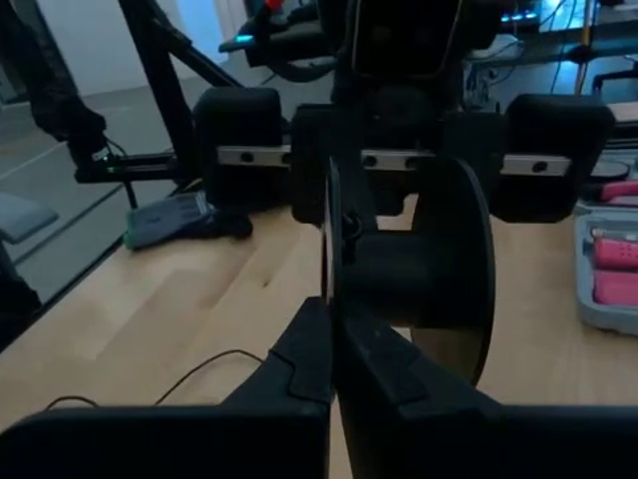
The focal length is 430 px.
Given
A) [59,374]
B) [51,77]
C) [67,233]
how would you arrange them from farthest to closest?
[67,233]
[51,77]
[59,374]

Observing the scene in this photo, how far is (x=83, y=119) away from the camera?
727mm

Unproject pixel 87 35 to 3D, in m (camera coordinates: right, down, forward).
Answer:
(-2.116, -1.862, 3.773)

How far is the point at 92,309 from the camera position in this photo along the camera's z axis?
447mm

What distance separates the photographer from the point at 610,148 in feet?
1.59

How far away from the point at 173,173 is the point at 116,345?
15.72 inches

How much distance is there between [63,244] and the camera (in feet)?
6.54

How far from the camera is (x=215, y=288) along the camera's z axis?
43.8cm

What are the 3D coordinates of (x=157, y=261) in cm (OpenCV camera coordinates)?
(-19.4, 2.6, 50.4)

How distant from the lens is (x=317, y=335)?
0.08 m

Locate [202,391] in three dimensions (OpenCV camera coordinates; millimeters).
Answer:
(-90, 117, 327)

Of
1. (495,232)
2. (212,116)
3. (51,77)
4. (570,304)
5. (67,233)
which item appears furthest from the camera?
(67,233)

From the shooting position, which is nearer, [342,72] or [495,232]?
[342,72]

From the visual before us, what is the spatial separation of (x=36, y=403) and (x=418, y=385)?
39.5cm

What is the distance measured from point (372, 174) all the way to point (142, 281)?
1.152 feet

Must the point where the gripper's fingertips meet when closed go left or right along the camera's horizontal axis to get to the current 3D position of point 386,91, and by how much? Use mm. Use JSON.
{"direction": "right", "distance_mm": 29}

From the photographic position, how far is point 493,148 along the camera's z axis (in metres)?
0.19

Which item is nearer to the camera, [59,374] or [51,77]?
[59,374]

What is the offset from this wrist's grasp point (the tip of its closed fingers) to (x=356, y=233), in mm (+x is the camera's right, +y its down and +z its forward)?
(9, -21, 33)

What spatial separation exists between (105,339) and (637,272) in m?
0.45

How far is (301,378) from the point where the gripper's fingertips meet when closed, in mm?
46

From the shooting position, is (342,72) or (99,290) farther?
(99,290)

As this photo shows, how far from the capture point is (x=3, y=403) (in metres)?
0.35

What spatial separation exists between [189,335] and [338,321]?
325 millimetres

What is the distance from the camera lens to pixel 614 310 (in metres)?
0.29

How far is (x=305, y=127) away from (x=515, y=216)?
0.389 feet

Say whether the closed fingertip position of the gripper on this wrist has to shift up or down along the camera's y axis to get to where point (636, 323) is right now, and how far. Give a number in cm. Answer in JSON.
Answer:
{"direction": "down", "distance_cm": 3.6}
